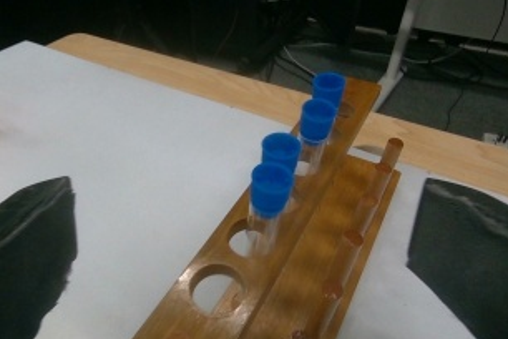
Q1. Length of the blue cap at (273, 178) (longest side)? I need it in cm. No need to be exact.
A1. Best guess, 2 cm.

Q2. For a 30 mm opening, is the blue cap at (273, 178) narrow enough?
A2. yep

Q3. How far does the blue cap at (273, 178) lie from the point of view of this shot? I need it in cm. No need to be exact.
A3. It's roughly 14 cm from the lens.

